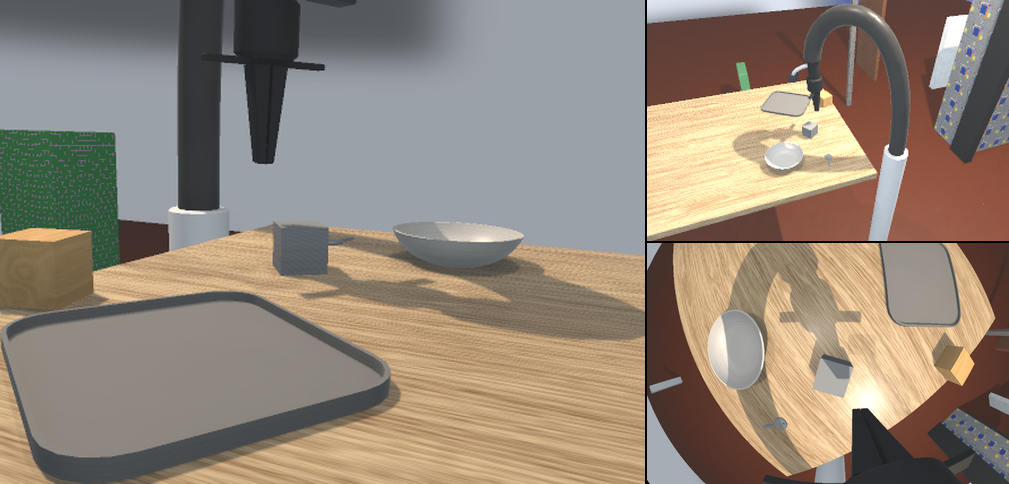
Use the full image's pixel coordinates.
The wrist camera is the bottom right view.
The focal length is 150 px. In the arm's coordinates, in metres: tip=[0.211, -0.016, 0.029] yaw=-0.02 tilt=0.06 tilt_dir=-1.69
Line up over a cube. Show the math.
Cube: at (833, 375)
Spot straight below the gripper: (851, 383)
Gap right in the image ~ -0.029 m
Gap up in the image ~ 0.026 m
Image right, in the arm's axes = (cos(yaw), sin(yaw)) = (cos(-0.02), sin(-0.02)) = (1.000, -0.020)
Image up, in the arm's axes = (-sin(yaw), cos(yaw)) = (0.020, 1.000)
Move = gap right * image right + gap up * image up = -0.029 * (1.000, -0.020) + 0.026 * (0.020, 1.000) = (-0.028, 0.027) m
Target = tip + move = (0.211, -0.016) + (-0.028, 0.027) = (0.183, 0.011) m
Length of the move = sqrt((-0.028)**2 + 0.027**2) = 0.039 m
Lined up before moving (within 0.02 m)? 0.039 >= 0.02, so no
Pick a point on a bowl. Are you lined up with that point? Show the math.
Bowl: at (736, 349)
Spot straight below the gripper: (851, 383)
Gap right in the image ~ -0.217 m
Gap up in the image ~ 0.058 m
Image right, in the arm's axes = (cos(yaw), sin(yaw)) = (cos(-0.02), sin(-0.02)) = (1.000, -0.020)
Image up, in the arm's axes = (-sin(yaw), cos(yaw)) = (0.020, 1.000)
Move = gap right * image right + gap up * image up = -0.217 * (1.000, -0.020) + 0.058 * (0.020, 1.000) = (-0.216, 0.062) m
Target = tip + move = (0.211, -0.016) + (-0.216, 0.062) = (-0.005, 0.046) m
Length of the move = sqrt((-0.216)**2 + 0.062**2) = 0.225 m
Lined up (within 0.02 m)? 0.225 >= 0.02, so no
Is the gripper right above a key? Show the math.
Key: at (777, 424)
Spot straight below the gripper: (851, 383)
Gap right in the image ~ -0.142 m
Gap up in the image ~ -0.090 m
Image right, in the arm's axes = (cos(yaw), sin(yaw)) = (cos(-0.02), sin(-0.02)) = (1.000, -0.020)
Image up, in the arm's axes = (-sin(yaw), cos(yaw)) = (0.020, 1.000)
Move = gap right * image right + gap up * image up = -0.142 * (1.000, -0.020) + (-0.090) * (0.020, 1.000) = (-0.144, -0.087) m
Target = tip + move = (0.211, -0.016) + (-0.144, -0.087) = (0.067, -0.103) m
Length of the move = sqrt((-0.144)**2 + (-0.087)**2) = 0.168 m
Lined up (within 0.02 m)? 0.168 >= 0.02, so no
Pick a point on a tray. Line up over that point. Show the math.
Tray: at (918, 280)
Spot straight below the gripper: (851, 383)
Gap right in the image ~ 0.130 m
Gap up in the image ~ 0.191 m
Image right, in the arm's axes = (cos(yaw), sin(yaw)) = (cos(-0.02), sin(-0.02)) = (1.000, -0.020)
Image up, in the arm's axes = (-sin(yaw), cos(yaw)) = (0.020, 1.000)
Move = gap right * image right + gap up * image up = 0.130 * (1.000, -0.020) + 0.191 * (0.020, 1.000) = (0.134, 0.188) m
Target = tip + move = (0.211, -0.016) + (0.134, 0.188) = (0.345, 0.172) m
Length of the move = sqrt(0.134**2 + 0.188**2) = 0.231 m
Lined up before moving (within 0.02 m)? 0.231 >= 0.02, so no
